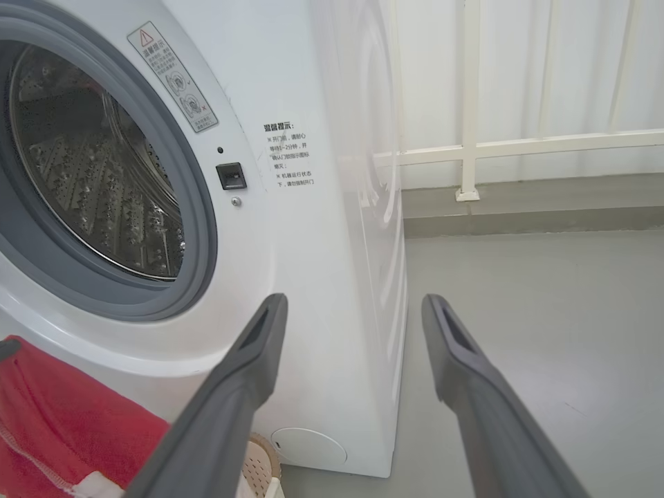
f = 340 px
Please compute the straight-line distance between the spot at pixel (447, 153) and the spot at pixel (405, 458). Measure in centimetres. Round it. Spell it out.

Ninety centimetres.

Out of the spot at pixel (28, 244) and the spot at pixel (447, 153), which one is the farther away?

The spot at pixel (447, 153).

Please report the distance between the lens and the spot at pixel (259, 191). Measure in centimetres. Round it. Spell it out.

Twenty-nine centimetres.

